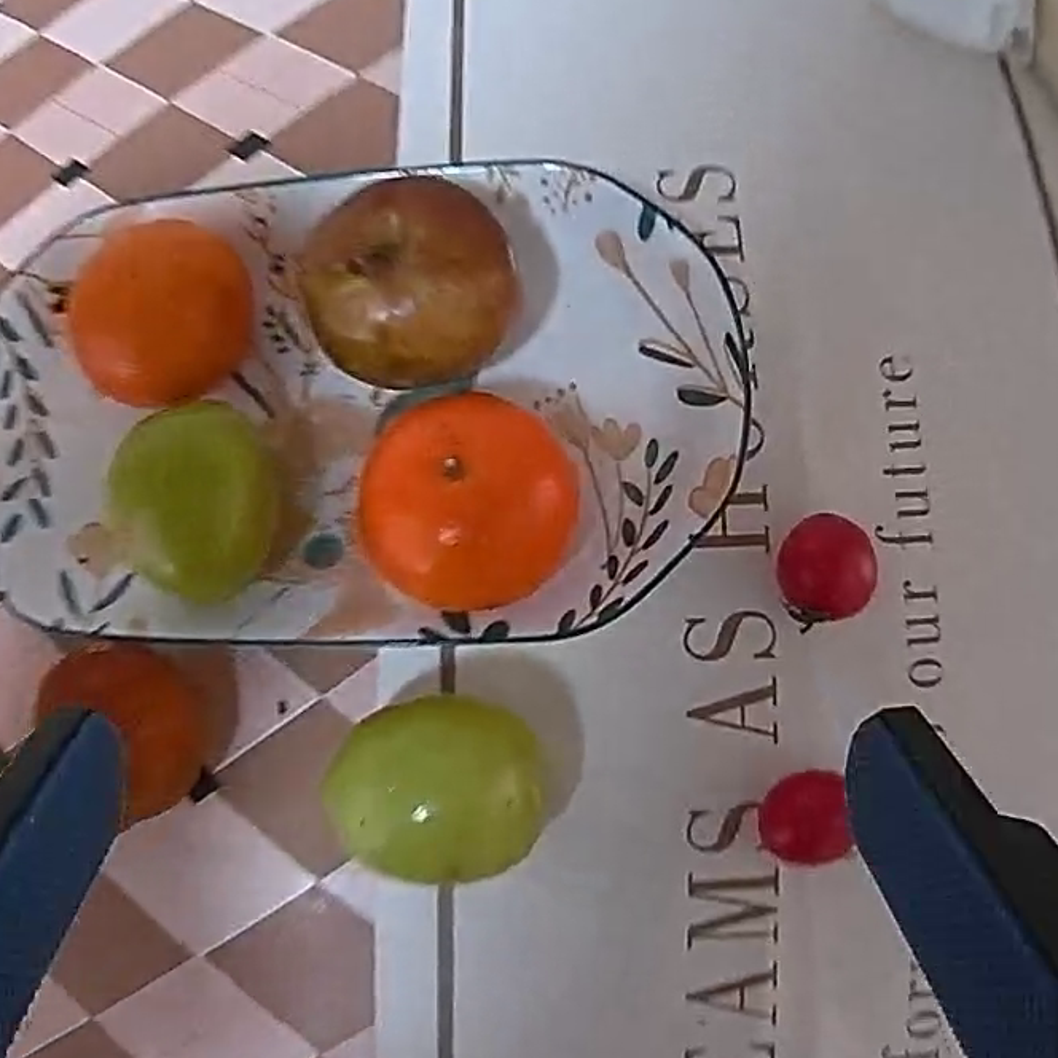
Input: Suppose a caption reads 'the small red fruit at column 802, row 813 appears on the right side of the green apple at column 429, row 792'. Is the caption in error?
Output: no
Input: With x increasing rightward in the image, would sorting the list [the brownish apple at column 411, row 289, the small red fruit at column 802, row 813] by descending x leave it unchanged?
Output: no
